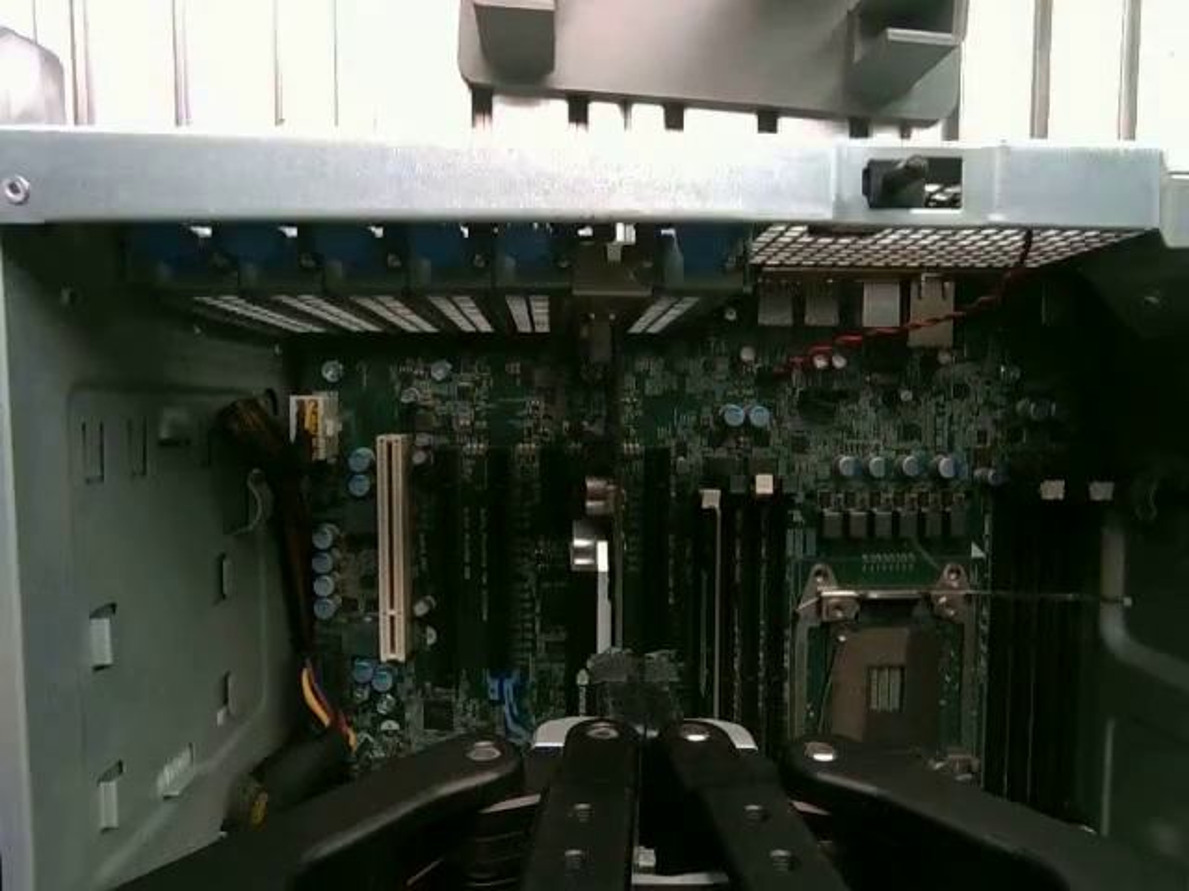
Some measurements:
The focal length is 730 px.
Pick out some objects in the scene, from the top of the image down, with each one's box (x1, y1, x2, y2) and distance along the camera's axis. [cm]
1. gray plastic bracket: [459, 0, 968, 124]; 27.7 cm
2. green motherboard: [297, 304, 1059, 768]; 28.7 cm

